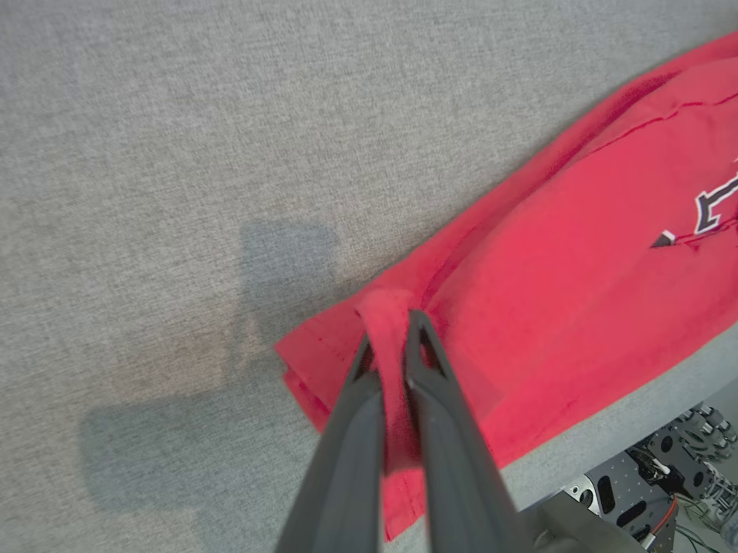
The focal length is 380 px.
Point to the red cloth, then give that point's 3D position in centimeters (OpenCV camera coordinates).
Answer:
(608,231), at (10.6, -2.0, 15.8)

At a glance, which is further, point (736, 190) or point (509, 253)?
point (736, 190)

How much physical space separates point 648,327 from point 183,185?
230mm

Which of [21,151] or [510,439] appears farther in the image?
[510,439]

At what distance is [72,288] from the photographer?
0.14 m

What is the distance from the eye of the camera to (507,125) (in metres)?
0.17

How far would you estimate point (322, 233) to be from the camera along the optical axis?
0.511 ft

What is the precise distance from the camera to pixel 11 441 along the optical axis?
14.2 centimetres

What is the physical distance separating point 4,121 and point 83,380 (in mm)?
93

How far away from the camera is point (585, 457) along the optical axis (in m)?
0.22

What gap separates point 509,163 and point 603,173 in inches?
1.64

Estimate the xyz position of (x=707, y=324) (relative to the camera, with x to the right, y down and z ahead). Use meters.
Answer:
(0.195, 0.028, 0.197)

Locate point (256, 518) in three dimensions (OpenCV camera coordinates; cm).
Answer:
(-4.7, 10.3, 16.6)

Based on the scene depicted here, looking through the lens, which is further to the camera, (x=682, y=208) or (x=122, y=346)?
(x=682, y=208)

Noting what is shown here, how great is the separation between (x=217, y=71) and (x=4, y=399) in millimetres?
139

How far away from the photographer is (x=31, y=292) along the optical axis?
0.14 meters

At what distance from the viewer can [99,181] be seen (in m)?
0.14

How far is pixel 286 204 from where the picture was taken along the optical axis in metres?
0.15
